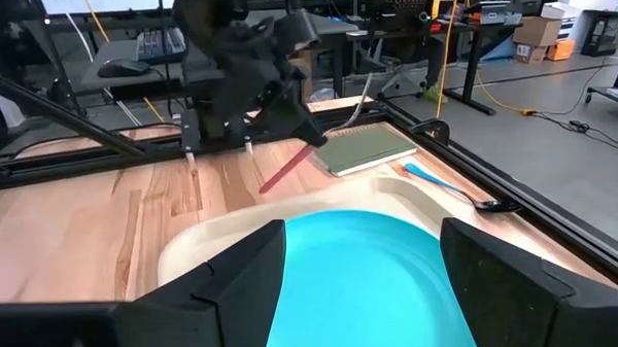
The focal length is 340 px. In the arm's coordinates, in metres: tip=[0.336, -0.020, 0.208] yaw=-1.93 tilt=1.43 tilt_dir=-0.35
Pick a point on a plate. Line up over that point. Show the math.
Plate: pixel (367, 304)
Where the gripper would land: below the image
Offset right in the image ≈ 0.014 m
Offset up in the image ≈ 0.155 m
Image right, in the arm's axes = (cos(yaw), sin(yaw)) = (cos(-1.93), sin(-1.93)) = (-0.352, -0.936)
Image up, in the arm's axes = (-sin(yaw), cos(yaw)) = (0.936, -0.352)
Move = offset right · image right + offset up · image up = 0.014 · (-0.352, -0.936) + 0.155 · (0.936, -0.352) = (0.140, -0.068) m
New position = tip + move = (0.336, -0.020) + (0.140, -0.068) = (0.476, -0.088) m
Distance to move = √(0.140² + (-0.068)²) = 0.156 m
Lined up before moving (within 0.02 m)? 0.156 ≥ 0.02, so no
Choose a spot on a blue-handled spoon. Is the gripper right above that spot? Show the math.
Blue-handled spoon: pixel (488, 206)
Where the gripper would land: below the image
Offset right in the image ≈ 0.203 m
Offset up in the image ≈ 0.321 m
Image right, in the arm's axes = (cos(yaw), sin(yaw)) = (cos(-1.93), sin(-1.93)) = (-0.352, -0.936)
Image up, in the arm's axes = (-sin(yaw), cos(yaw)) = (0.936, -0.352)
Move = offset right · image right + offset up · image up = 0.203 · (-0.352, -0.936) + 0.321 · (0.936, -0.352) = (0.229, -0.303) m
New position = tip + move = (0.336, -0.020) + (0.229, -0.303) = (0.565, -0.323) m
Distance to move = √(0.229² + (-0.303)²) = 0.380 m
Lined up (within 0.02 m)? 0.380 ≥ 0.02, so no
